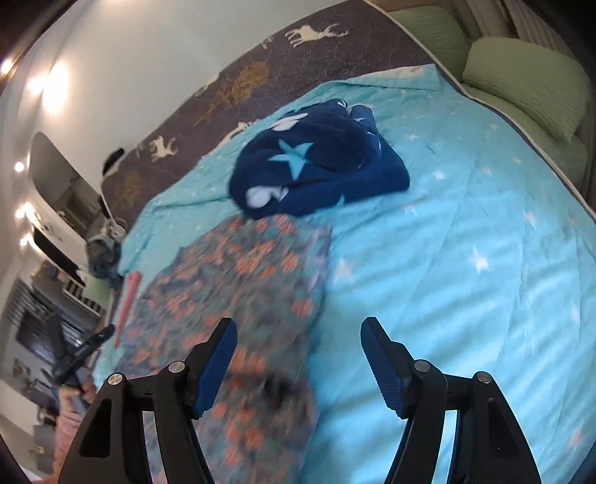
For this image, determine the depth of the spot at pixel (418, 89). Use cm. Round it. Roughly 45 centimetres
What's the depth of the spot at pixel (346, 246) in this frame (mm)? Roughly 221 millimetres
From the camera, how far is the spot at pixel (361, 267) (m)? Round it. Roughly 0.20 metres
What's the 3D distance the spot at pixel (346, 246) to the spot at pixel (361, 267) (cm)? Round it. Roughly 3 centimetres
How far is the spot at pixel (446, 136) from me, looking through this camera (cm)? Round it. Roughly 29 centimetres
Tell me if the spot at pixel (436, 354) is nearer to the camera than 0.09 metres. No
